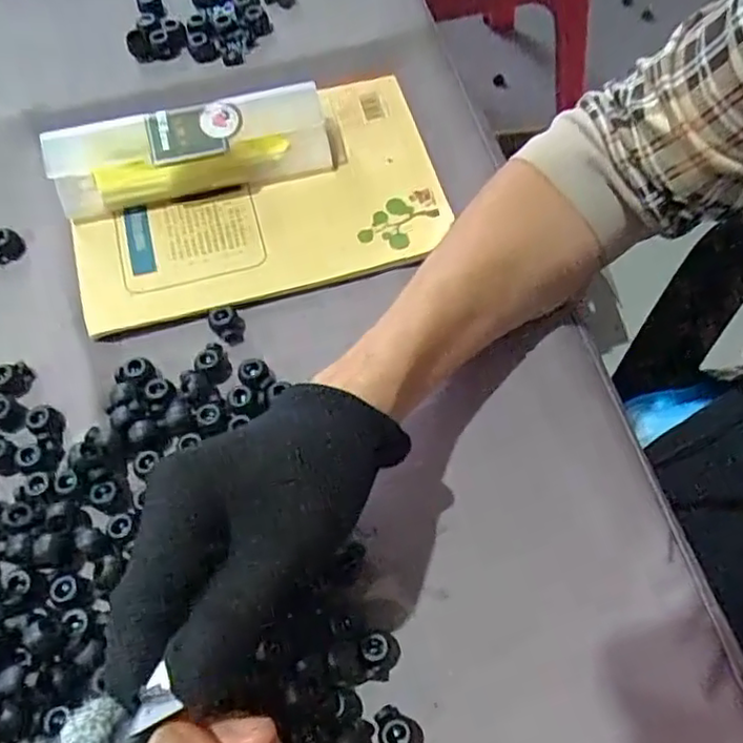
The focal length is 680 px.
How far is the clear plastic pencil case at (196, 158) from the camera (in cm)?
38.6
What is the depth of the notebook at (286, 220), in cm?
39.2
